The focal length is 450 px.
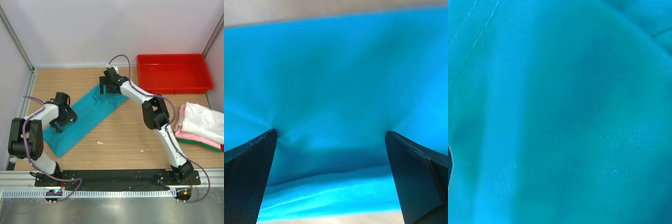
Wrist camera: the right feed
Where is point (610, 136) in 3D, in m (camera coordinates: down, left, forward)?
(0.008, -0.017, 0.151)

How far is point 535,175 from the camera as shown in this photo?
0.517ft

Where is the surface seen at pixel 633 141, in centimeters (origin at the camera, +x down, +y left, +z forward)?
(1.0, -2.5, 15.0)

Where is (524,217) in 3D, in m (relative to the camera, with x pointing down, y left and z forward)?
(0.037, 0.012, 0.160)

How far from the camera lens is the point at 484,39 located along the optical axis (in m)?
0.155

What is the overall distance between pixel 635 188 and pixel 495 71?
6.2cm

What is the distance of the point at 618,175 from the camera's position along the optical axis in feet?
0.499

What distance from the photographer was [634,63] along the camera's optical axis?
0.146 m

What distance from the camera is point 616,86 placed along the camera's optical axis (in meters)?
0.149

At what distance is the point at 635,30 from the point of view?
14.4 centimetres

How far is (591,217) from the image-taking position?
0.155 metres

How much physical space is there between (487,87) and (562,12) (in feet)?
0.121

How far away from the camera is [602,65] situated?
5.84 inches

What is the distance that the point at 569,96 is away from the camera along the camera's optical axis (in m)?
0.152
